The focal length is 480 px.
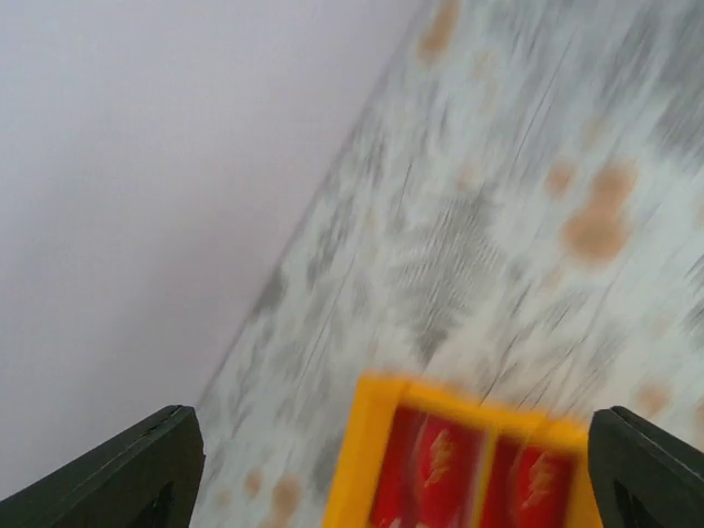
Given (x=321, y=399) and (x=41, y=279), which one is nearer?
(x=41, y=279)

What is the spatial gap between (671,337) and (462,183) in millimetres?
200

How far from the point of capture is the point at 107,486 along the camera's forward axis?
69 mm

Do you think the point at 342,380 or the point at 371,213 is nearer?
the point at 342,380

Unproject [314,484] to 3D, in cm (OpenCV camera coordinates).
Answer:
(-3.1, 18.4, 39.9)

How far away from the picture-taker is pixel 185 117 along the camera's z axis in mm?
369

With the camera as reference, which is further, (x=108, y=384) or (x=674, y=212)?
(x=108, y=384)

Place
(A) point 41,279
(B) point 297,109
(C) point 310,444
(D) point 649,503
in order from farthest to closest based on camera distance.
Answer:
(B) point 297,109 > (C) point 310,444 > (A) point 41,279 > (D) point 649,503

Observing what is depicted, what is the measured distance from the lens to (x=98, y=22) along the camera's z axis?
0.306m

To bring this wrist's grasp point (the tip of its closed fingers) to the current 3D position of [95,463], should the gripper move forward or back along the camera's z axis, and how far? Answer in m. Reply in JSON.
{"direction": "back", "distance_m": 0.024}

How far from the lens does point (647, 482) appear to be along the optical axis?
2.80 inches

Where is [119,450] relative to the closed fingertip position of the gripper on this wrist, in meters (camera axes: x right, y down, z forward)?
(-0.044, -0.006, -0.020)

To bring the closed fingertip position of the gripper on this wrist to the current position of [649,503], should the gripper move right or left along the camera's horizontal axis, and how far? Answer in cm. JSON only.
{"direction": "right", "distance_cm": 3.8}

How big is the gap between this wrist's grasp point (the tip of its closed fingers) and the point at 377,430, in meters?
0.241

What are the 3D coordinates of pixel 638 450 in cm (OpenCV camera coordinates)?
(4.6, 3.0, 7.3)

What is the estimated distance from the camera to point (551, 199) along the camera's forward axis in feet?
1.191

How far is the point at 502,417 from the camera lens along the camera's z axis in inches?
10.43

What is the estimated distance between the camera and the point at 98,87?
12.61 inches

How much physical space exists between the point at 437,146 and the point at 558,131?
107mm

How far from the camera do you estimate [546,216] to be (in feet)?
1.185

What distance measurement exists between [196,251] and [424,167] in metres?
0.216

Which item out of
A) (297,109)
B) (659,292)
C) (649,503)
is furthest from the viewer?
(297,109)

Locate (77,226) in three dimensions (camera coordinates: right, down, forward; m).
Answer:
(-0.192, -0.027, 0.346)

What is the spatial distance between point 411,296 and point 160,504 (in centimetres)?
33.0

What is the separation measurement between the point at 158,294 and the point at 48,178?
0.422 feet

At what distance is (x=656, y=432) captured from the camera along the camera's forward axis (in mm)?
75

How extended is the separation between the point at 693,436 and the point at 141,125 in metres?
0.418
